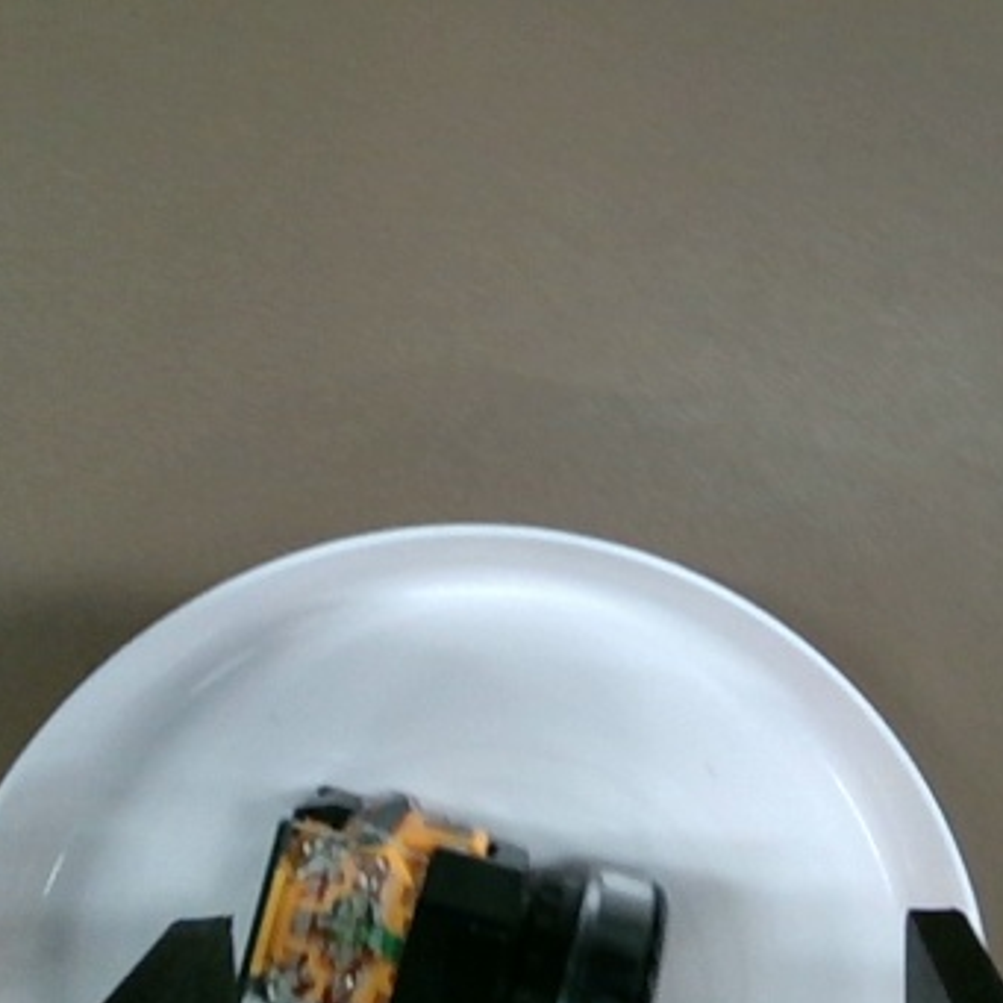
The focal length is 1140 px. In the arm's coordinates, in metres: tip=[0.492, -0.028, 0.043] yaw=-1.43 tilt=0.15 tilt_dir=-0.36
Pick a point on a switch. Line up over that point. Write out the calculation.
Switch: at (445, 933)
Spot straight below the gripper: (566, 866)
Gap right in the picture ≈ -0.019 m
Gap up in the picture ≈ -0.007 m
Picture right, in the arm's axes = (cos(yaw), sin(yaw)) = (cos(-1.43), sin(-1.43)) = (0.140, -0.990)
Picture up, in the arm's axes = (-sin(yaw), cos(yaw)) = (0.990, 0.140)
Move = gap right × picture right + gap up × picture up = -0.019 × (0.140, -0.990) + (-0.007) × (0.990, 0.140) = (-0.010, 0.018) m
New position = tip + move = (0.492, -0.028) + (-0.010, 0.018) = (0.482, -0.010) m
Length of the move = √((-0.010)² + 0.018²) = 0.021 m
Lined up already (within 0.02 m)? 0.021 ≥ 0.02, so no
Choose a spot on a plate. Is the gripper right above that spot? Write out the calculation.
Plate: at (577, 666)
Spot straight below the gripper: (566, 866)
Gap right in the picture ≈ 0.003 m
Gap up in the picture ≈ 0.034 m
Picture right, in the arm's axes = (cos(yaw), sin(yaw)) = (cos(-1.43), sin(-1.43)) = (0.140, -0.990)
Picture up, in the arm's axes = (-sin(yaw), cos(yaw)) = (0.990, 0.140)
Move = gap right × picture right + gap up × picture up = 0.003 × (0.140, -0.990) + 0.034 × (0.990, 0.140) = (0.034, 0.002) m
New position = tip + move = (0.492, -0.028) + (0.034, 0.002) = (0.526, -0.026) m
Length of the move = √(0.034² + 0.002²) = 0.034 m
Lined up (within 0.02 m)? 0.034 ≥ 0.02, so no
